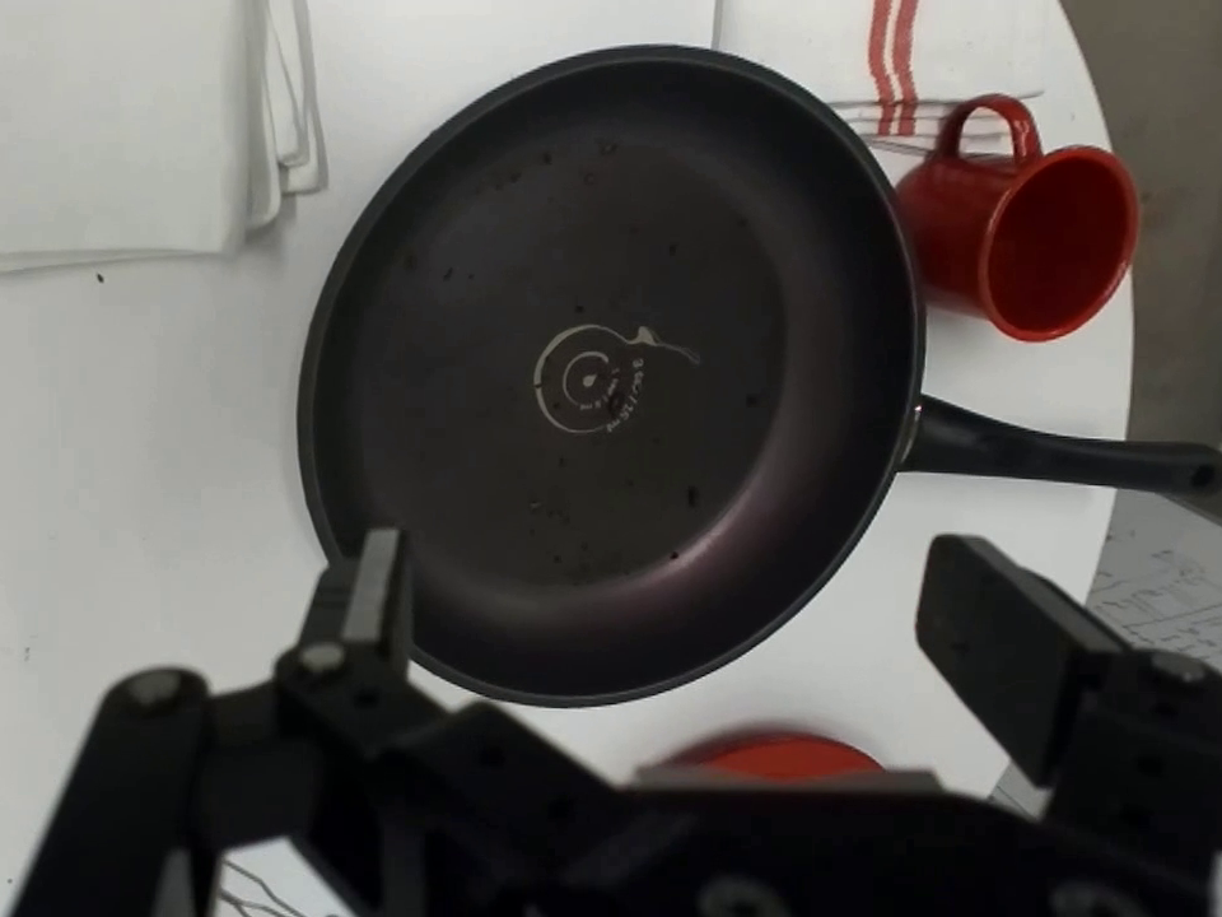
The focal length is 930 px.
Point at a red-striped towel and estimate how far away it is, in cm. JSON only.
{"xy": [894, 64], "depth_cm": 46.6}
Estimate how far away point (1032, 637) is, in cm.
13.1
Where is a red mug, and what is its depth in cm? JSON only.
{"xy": [1021, 242], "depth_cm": 48.0}
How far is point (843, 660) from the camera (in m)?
0.588
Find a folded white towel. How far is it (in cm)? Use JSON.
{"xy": [42, 126], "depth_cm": 36.2}
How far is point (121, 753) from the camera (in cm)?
9.6
